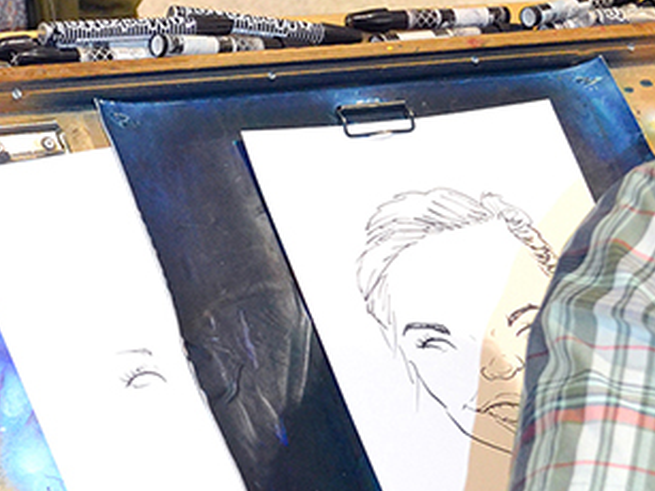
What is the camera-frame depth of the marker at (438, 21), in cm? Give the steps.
Edges: (345, 23), (511, 20)
Actual size across the line of sight ≈ 14.8 cm
Apparent size = √((511 − 345)² + (23 − 20)²) = 166 px
Focal length ≈ 1820 px
Depth = focal length × actual size ÷ apparent size = 1820 × 14.8 ÷ 166 = 162.3 cm
